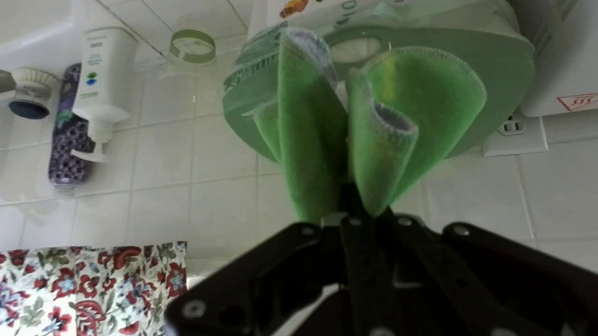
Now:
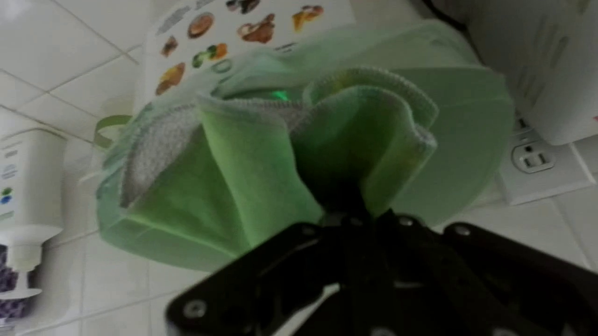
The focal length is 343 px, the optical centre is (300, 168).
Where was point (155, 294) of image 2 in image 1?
[197, 181]
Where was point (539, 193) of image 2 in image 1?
[507, 151]
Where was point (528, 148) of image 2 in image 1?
[509, 117]
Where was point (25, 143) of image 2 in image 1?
[110, 38]
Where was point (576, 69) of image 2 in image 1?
[550, 59]
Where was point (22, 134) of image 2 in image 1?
[107, 30]
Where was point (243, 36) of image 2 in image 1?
out of view
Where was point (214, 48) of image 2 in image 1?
out of view
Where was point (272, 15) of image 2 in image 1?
out of view
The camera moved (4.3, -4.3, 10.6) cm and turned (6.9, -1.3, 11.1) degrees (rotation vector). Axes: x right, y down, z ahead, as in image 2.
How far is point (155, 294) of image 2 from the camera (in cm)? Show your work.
Same point in image 1: (197, 181)
Lens distortion: small
Corrected for the turn = (197, 181) rotated by (-6.9, 1.3, -11.1) degrees = (212, 241)
Parallax in x = 212 - 155 = 57 px
Pixels from centre = 212 - 300 = -88 px
Depth = (focal length × move right - pixels from centre × move ahead) / parallax = (343 × 4.3 - (-88) × 10.6) / 57 = (1474.9 - (-932.8)) / 57 = 2407.7 / 57 = 42.2 cm
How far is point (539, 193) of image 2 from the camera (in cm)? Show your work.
Same point in image 1: (507, 151)
Lens distortion: small
Corrected for the turn = (507, 151) rotated by (-6.9, 1.3, -11.1) degrees = (513, 151)
Parallax in y = 151 - 193 = -42 px
Pixels from centre = 151 - 168 = -17 px
Depth = (focal length × move down - pixels from centre × move ahead) / parallax = (343 × (-4.3) - (-17) × 10.6) / (-42) = (-1474.9 - (-180.2)) / (-42) = -1294.7 / (-42) = 30.8 cm
